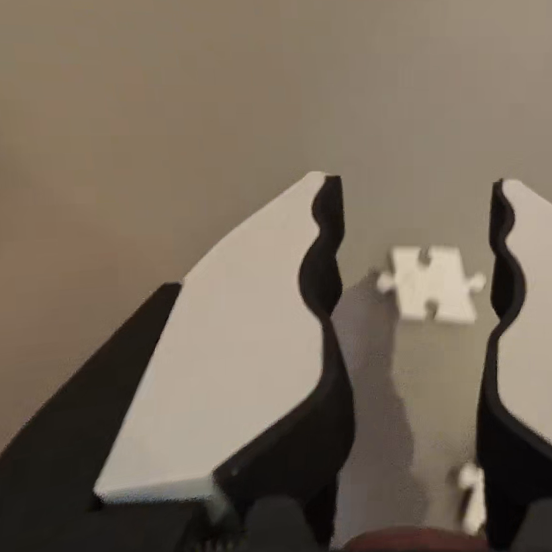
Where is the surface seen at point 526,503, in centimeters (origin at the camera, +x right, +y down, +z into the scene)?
(3.5, 3.2, 7.1)

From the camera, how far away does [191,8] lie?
0.228 metres

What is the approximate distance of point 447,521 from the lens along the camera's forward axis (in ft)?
0.577

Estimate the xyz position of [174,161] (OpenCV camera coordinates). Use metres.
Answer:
(-0.035, -0.044, 0.213)

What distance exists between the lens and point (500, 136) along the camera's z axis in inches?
8.06

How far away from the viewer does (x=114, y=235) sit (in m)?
0.208

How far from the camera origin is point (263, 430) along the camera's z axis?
0.237 feet

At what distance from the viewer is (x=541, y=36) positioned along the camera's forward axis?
0.703 ft

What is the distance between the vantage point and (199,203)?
209mm

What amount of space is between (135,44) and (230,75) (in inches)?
1.52

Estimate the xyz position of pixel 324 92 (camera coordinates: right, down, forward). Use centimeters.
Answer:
(2.1, -7.6, 21.5)

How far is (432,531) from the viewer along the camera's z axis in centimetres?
17.5

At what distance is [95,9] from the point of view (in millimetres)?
230
